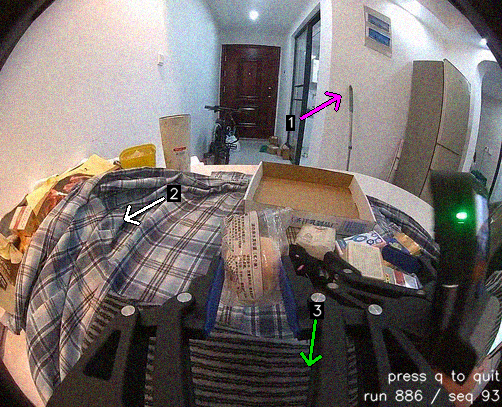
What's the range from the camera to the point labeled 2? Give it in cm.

29.5 centimetres

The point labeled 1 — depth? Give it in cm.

125.4 centimetres

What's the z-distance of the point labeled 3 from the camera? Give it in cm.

11.4 centimetres

